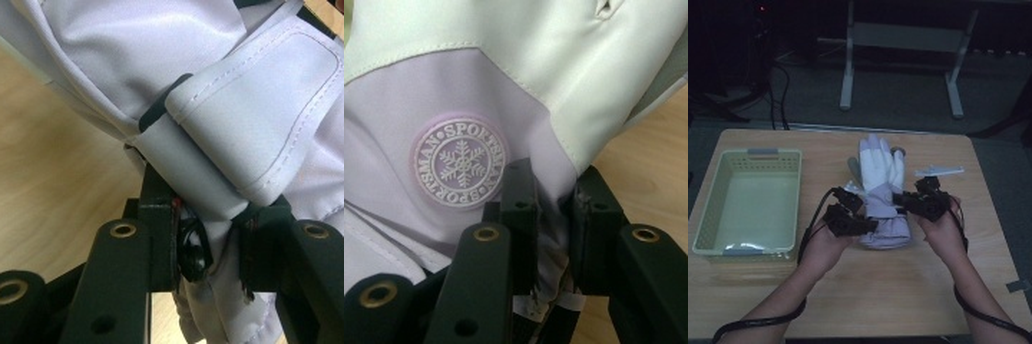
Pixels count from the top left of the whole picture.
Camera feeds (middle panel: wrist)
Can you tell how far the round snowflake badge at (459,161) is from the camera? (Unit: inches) 3.6 in
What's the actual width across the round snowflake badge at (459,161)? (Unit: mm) 26 mm
